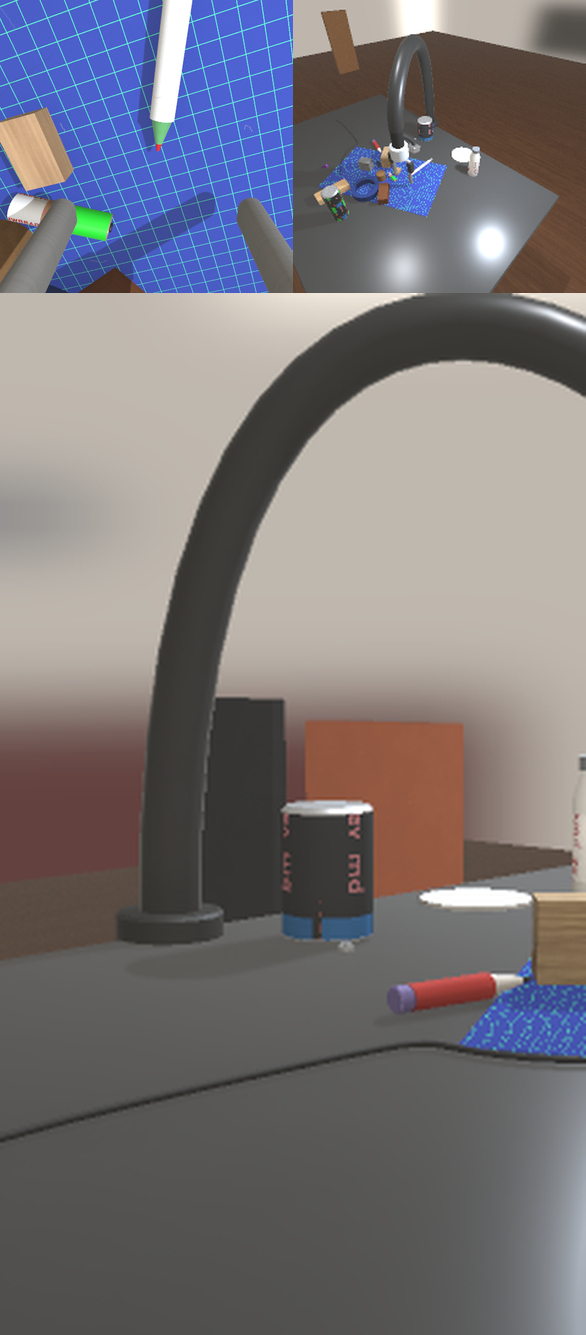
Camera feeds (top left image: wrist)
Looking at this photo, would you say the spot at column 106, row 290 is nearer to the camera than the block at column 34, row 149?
no
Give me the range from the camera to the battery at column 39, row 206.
12.9 cm
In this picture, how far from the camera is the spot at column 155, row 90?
10.6 cm
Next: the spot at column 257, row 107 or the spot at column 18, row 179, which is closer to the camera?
the spot at column 257, row 107
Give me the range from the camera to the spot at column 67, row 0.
10.5 cm
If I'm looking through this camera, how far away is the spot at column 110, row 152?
12.8 cm
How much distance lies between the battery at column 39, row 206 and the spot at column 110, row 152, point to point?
4.4 cm
